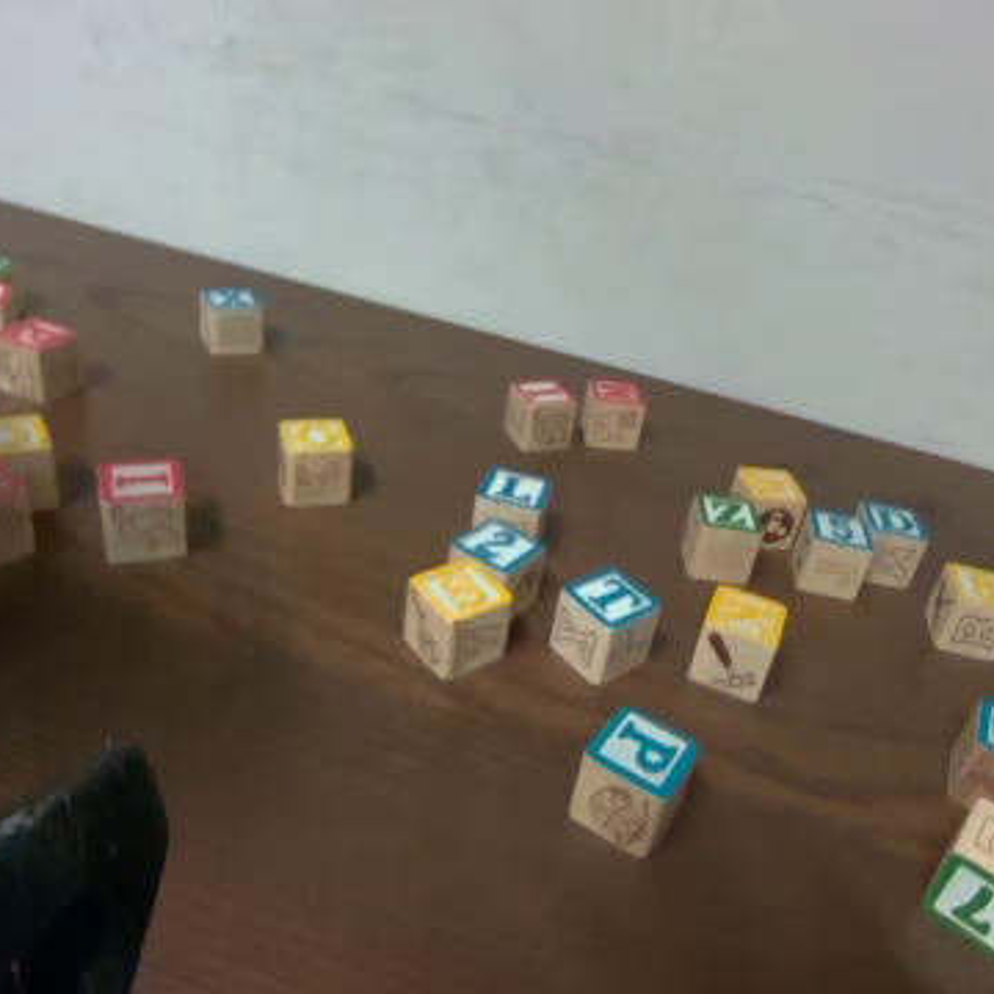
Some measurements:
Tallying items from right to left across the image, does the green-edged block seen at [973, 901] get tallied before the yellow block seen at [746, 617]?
Yes
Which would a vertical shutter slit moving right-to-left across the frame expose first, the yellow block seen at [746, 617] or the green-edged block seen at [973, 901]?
The green-edged block
